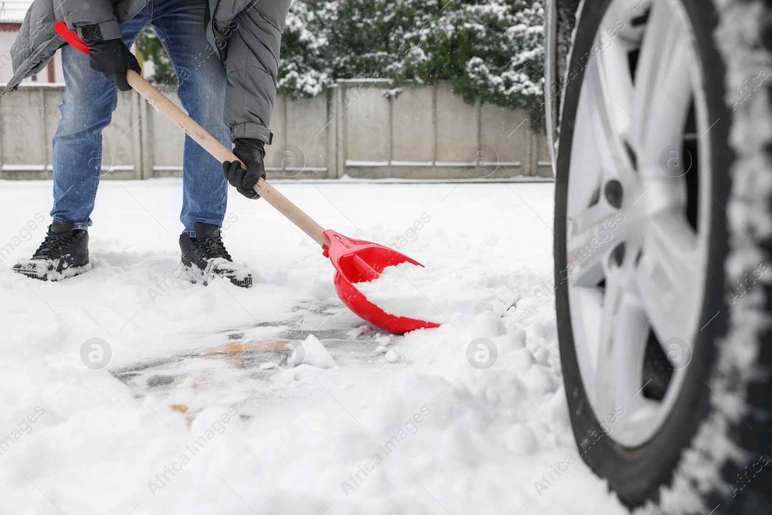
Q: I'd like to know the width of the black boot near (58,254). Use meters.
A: roughly 0.12 meters
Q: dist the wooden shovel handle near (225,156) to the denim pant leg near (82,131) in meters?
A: roughly 0.40 meters
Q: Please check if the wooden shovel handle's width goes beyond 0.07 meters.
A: no
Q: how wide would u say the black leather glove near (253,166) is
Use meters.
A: roughly 0.09 meters
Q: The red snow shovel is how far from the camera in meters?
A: roughly 1.73 meters
